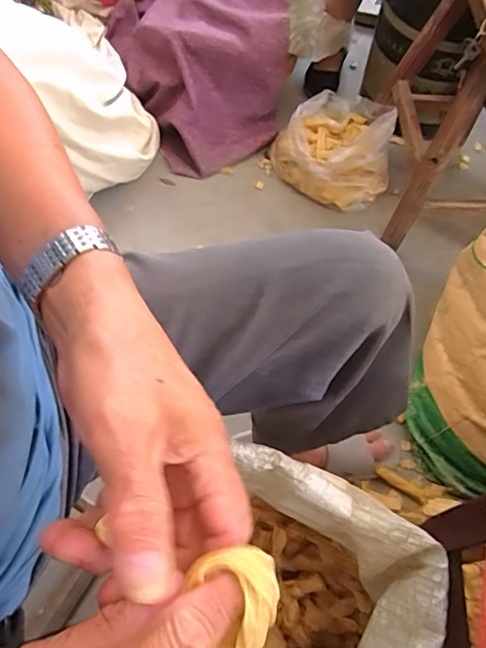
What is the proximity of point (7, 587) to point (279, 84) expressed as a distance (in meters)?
1.067

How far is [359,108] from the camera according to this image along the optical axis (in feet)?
3.733

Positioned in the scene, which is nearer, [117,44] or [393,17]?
[393,17]

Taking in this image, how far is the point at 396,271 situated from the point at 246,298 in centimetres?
13.3

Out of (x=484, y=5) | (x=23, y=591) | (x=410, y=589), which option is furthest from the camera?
(x=484, y=5)

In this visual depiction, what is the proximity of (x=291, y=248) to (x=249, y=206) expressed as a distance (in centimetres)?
69.6

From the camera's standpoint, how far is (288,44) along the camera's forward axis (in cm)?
109.6

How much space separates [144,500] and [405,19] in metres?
1.143

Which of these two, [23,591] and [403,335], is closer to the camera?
[23,591]

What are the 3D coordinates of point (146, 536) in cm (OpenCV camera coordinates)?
(-3.5, 7.9, 18.9)

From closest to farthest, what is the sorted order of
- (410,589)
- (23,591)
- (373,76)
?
1. (23,591)
2. (410,589)
3. (373,76)

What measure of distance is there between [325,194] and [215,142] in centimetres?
28.7

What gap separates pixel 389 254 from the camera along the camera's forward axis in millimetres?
439

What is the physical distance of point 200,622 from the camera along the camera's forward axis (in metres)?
0.189

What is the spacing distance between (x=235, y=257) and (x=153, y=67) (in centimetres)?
88.9

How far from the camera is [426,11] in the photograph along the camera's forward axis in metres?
0.977

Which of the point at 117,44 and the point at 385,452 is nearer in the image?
the point at 385,452

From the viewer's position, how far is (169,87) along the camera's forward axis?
3.678ft

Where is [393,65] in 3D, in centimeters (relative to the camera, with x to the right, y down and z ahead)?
(32.7, -56.4, 111.5)

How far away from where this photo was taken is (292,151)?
1.092 metres

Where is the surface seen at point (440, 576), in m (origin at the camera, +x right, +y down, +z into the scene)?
(0.180, 0.231, 0.467)

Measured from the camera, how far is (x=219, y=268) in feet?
1.406

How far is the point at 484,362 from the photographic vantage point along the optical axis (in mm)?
743
